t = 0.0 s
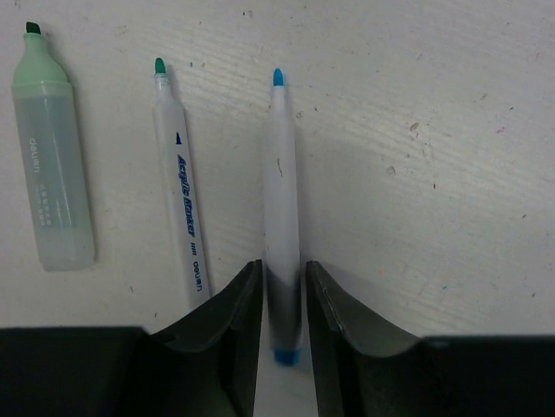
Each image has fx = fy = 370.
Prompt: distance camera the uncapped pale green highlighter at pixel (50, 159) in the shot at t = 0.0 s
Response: Maybe 15.2 cm.

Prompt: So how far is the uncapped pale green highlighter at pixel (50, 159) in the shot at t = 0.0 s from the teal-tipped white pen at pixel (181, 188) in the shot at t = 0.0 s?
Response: About 5.6 cm, straight-line.

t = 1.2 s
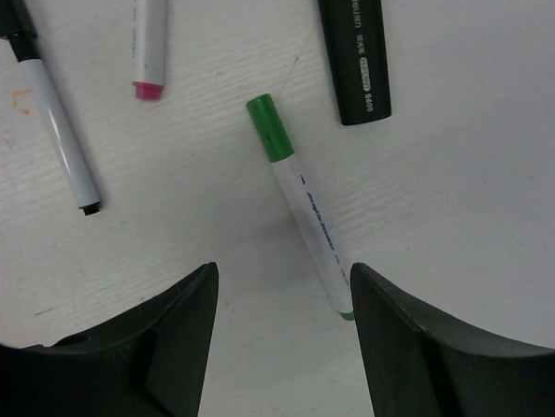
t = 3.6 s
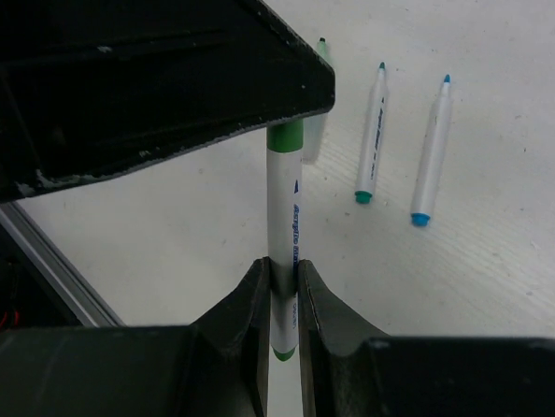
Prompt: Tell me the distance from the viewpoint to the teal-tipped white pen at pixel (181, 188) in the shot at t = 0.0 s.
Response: Maybe 14.9 cm.

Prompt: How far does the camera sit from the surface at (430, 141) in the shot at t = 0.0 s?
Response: 13.9 cm from the camera.

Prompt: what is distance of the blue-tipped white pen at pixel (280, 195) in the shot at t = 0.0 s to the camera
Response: Depth: 14.1 cm.

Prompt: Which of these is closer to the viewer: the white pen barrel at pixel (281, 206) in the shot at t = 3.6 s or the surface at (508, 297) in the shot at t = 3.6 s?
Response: The white pen barrel at pixel (281, 206) in the shot at t = 3.6 s, by the look of it.

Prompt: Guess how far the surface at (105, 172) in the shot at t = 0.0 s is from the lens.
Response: Looks like 16.1 cm.

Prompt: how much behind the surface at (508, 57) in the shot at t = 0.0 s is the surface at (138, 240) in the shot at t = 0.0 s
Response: Roughly 3.1 cm.

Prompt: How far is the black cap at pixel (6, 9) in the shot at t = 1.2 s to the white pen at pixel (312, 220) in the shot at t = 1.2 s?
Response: Approximately 16.0 cm.

